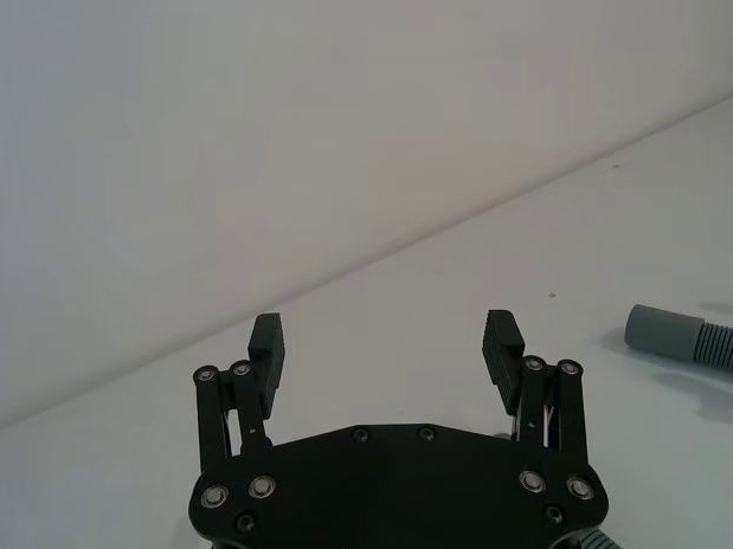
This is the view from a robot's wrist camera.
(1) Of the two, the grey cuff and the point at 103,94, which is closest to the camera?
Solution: Looking at the grey cuff and the point at 103,94, what sits nearer the lens is the grey cuff.
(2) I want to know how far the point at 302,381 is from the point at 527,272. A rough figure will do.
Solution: Taking depth into account, the point at 302,381 and the point at 527,272 are 21 centimeters apart.
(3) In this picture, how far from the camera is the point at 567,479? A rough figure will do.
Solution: The distance from the camera to the point at 567,479 is 11 centimeters.
